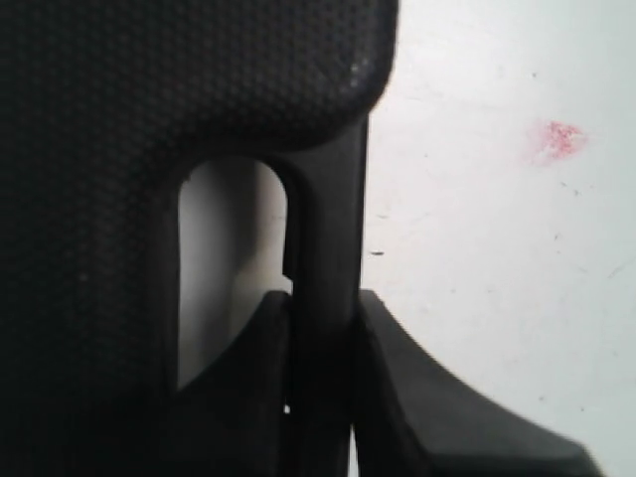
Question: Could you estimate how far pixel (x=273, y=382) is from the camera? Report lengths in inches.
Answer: 3.0

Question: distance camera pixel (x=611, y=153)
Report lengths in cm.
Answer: 15.8

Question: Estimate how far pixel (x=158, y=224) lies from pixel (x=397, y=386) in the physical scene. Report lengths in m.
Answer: 0.046

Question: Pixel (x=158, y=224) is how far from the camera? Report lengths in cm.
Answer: 8.2

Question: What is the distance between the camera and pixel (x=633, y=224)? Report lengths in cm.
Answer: 16.5

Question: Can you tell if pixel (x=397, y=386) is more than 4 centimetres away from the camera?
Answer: yes

